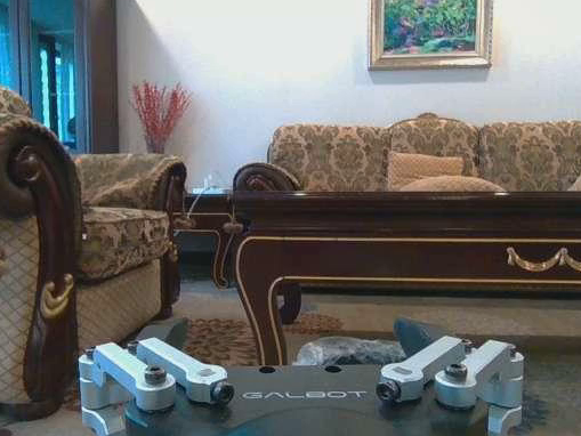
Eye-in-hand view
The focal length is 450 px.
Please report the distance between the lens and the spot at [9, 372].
The depth is 92.3 cm.
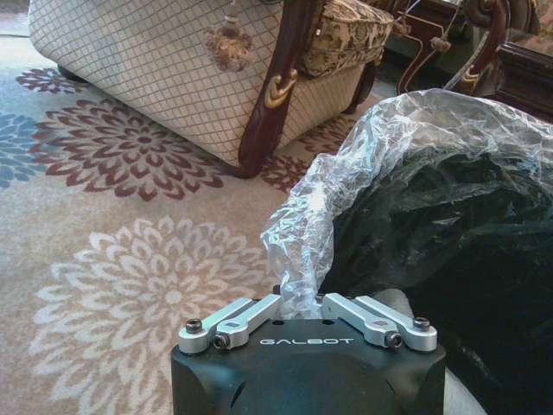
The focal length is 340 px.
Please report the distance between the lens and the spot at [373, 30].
The depth is 105.6 cm.
